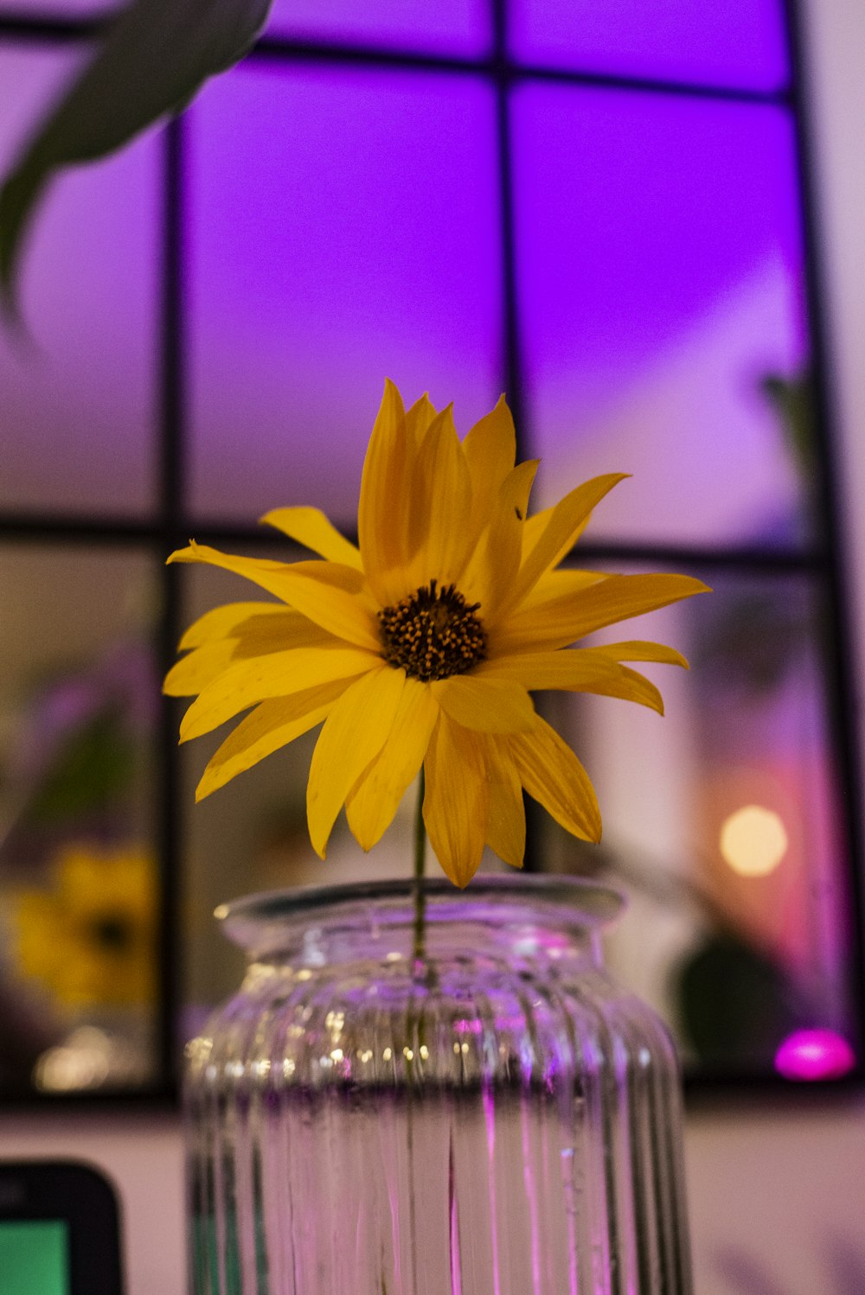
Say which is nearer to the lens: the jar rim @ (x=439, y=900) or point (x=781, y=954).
the jar rim @ (x=439, y=900)

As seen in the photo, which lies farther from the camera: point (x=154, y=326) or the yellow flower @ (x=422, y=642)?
point (x=154, y=326)

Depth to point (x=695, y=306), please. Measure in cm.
around 46.1 cm

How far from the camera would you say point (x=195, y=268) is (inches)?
around 17.0 in

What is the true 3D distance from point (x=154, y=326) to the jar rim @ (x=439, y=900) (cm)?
around 17.1 cm

